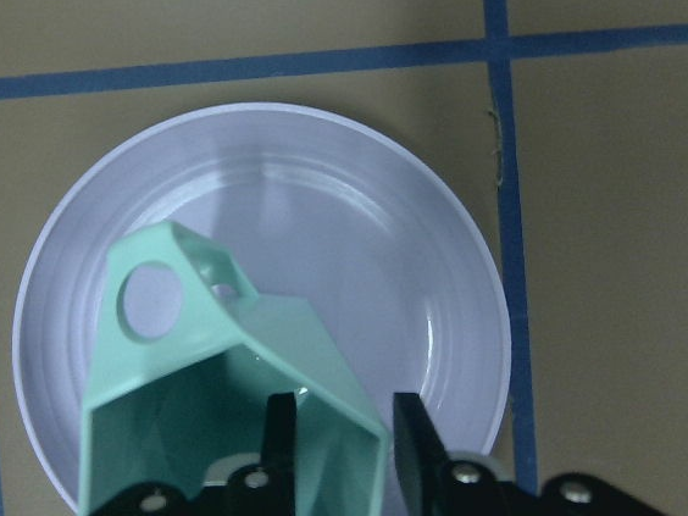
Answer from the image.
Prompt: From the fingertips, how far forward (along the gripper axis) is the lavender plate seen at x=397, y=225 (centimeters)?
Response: For the fingertips to be even with the lavender plate seen at x=397, y=225, the arm must advance 8.6 centimeters.

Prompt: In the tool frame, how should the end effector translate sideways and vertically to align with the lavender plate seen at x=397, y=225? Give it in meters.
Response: To line the gripper up with the lavender plate seen at x=397, y=225 in its own frame, it should move 0.028 meters to the right and 0.048 meters up.

